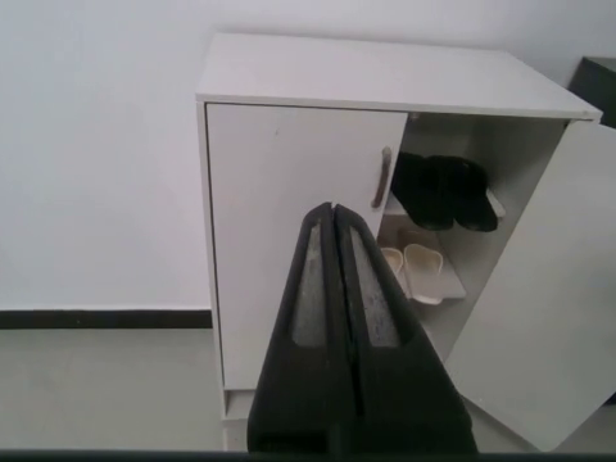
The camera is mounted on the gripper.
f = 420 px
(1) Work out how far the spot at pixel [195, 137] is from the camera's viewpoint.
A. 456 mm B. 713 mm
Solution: B
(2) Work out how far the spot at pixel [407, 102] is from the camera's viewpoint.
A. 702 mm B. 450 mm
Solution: B
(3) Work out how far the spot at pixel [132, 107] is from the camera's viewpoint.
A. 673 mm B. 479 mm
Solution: A
